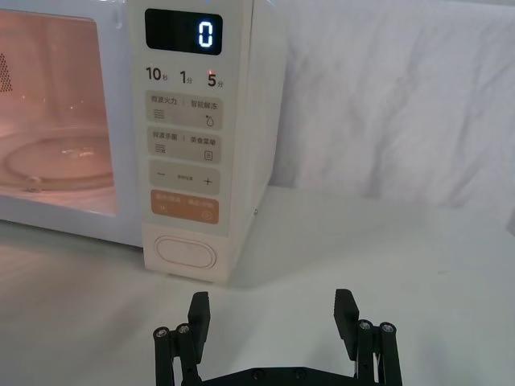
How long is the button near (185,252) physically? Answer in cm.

I'd guess 6 cm.

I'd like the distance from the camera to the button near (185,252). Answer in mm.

The camera is 280 mm from the button near (185,252).

